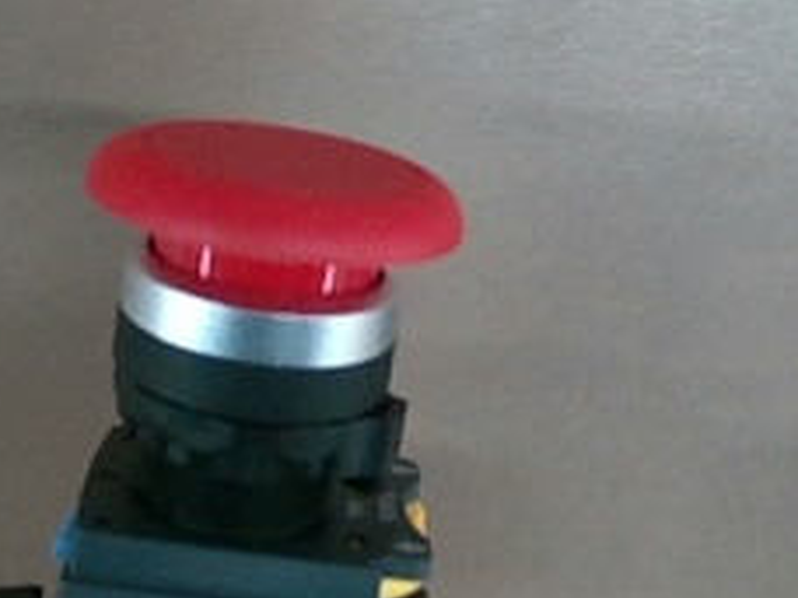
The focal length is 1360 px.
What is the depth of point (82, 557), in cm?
13.3
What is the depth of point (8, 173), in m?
0.208
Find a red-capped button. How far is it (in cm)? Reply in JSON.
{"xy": [274, 215], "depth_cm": 12.7}
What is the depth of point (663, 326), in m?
0.209
